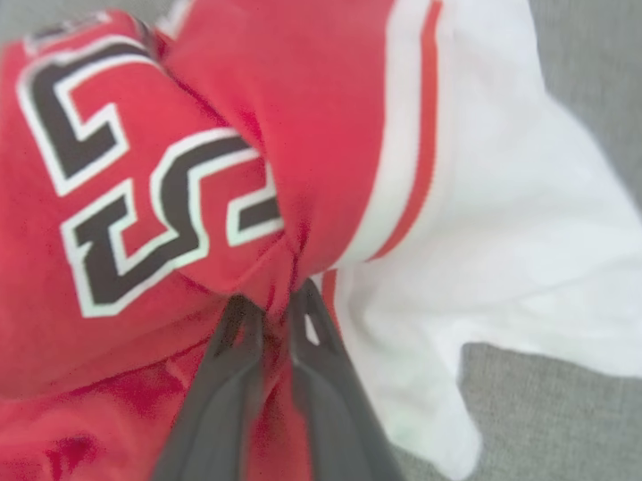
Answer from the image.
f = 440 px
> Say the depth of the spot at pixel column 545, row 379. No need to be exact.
0.16 meters.
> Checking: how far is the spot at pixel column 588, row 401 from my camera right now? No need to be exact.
0.16 meters.
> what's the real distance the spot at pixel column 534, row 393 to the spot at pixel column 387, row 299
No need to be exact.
0.06 meters.
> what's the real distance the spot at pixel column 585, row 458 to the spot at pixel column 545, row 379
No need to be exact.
0.03 meters.
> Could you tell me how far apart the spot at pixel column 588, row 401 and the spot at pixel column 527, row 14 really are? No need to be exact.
0.15 meters.
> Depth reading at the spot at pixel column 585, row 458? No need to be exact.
0.16 meters.
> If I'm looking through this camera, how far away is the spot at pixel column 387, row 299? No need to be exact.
0.15 meters.
